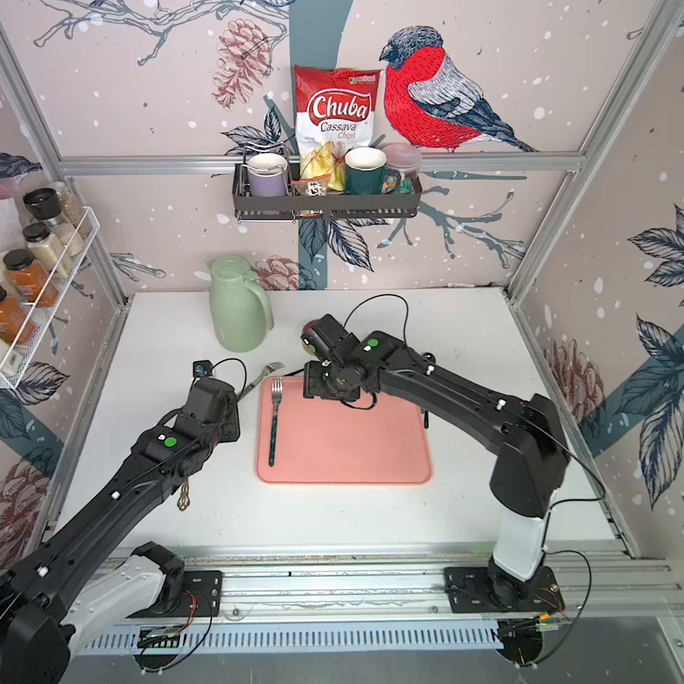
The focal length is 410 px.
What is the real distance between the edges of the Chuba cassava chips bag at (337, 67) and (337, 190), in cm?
22.5
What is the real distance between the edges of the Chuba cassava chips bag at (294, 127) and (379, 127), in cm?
18.4
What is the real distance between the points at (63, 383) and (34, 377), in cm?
10.9
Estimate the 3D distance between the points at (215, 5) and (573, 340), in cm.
107.3
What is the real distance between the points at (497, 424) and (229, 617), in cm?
58.2
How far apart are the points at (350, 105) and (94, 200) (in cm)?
66.0
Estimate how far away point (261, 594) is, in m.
0.756
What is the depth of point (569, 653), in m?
0.694
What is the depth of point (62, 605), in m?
0.413
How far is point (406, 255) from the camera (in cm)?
122.8
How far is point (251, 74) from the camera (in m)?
0.845
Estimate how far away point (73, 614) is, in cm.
47.9
